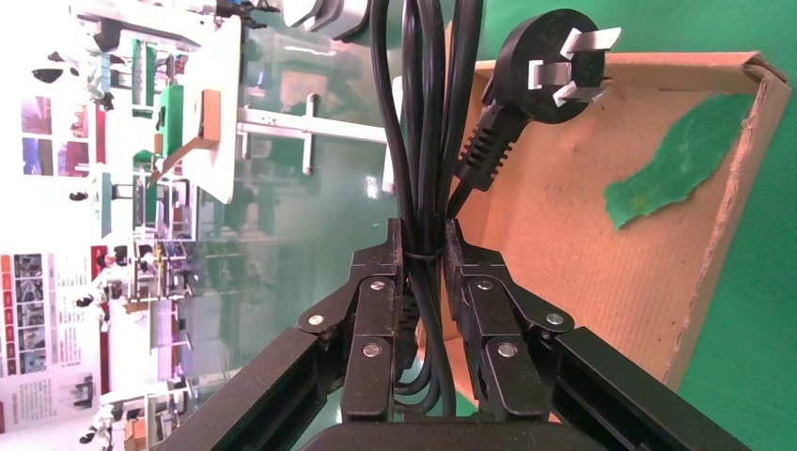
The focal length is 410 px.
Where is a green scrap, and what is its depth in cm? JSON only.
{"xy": [678, 159], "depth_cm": 23.9}
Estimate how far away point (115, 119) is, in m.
3.373
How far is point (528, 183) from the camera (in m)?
0.330
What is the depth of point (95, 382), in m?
3.818
